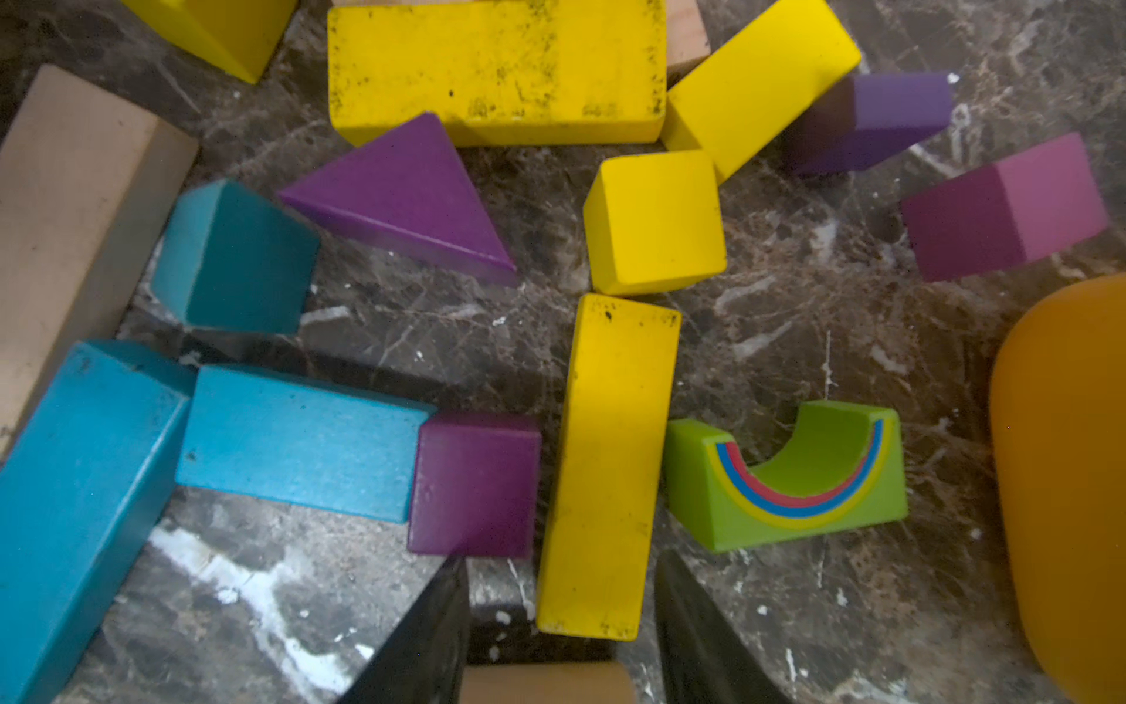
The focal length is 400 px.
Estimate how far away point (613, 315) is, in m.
0.113
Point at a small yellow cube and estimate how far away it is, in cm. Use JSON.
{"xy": [651, 213], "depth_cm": 10.0}
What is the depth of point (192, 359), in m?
0.114
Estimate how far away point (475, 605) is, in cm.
12.3
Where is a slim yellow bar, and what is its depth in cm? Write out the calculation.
Location: (627, 335)
Edges: (560, 461), (658, 475)
Span in pixels = √((658 − 560)² + (475 − 461)²) = 99 px
Actual span ≈ 2.9 cm
Depth = focal length × actual span / span in pixels = 400 × 2.9 / 99 = 11.7 cm
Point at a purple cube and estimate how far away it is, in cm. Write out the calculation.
Location: (478, 450)
Edges: (415, 480), (536, 490)
Span in pixels = √((536 − 415)² + (490 − 480)²) = 121 px
Actual span ≈ 2.9 cm
Depth = focal length × actual span / span in pixels = 400 × 2.9 / 121 = 9.6 cm
